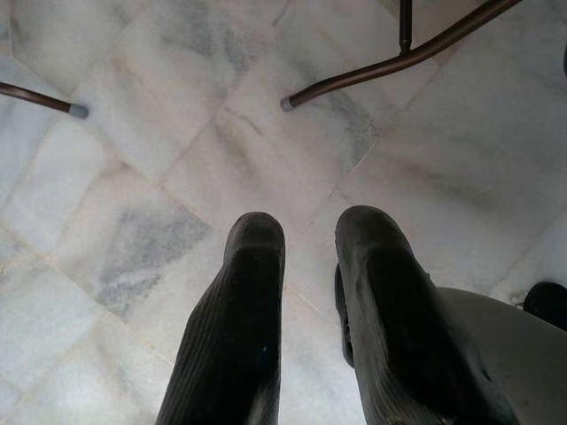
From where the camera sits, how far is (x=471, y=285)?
2.034ft

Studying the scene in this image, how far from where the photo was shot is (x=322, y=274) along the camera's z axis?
64.6 cm

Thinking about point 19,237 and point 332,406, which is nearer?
point 332,406

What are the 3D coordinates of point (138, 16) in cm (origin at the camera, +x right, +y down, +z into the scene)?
(-29.5, -40.1, 73.9)

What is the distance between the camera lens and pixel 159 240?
68.5 cm

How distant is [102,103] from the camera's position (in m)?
0.737

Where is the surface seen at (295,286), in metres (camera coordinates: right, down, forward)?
(0.022, 0.131, 0.648)

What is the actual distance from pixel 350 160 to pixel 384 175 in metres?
0.066

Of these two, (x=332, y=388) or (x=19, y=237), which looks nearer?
(x=332, y=388)

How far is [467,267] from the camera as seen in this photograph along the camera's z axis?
623 mm

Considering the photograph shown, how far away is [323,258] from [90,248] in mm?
447

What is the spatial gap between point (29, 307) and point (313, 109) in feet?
2.189

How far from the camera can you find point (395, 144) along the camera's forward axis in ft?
2.163

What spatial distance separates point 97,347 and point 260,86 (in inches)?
22.94

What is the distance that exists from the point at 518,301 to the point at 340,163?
0.385 m

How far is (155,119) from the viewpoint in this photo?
71.7cm

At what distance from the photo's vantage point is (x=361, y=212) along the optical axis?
3.72 inches

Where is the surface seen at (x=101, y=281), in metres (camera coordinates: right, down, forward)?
(-0.346, 0.130, 0.692)

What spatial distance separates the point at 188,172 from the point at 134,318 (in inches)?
11.47

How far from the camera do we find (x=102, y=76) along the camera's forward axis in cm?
74.4
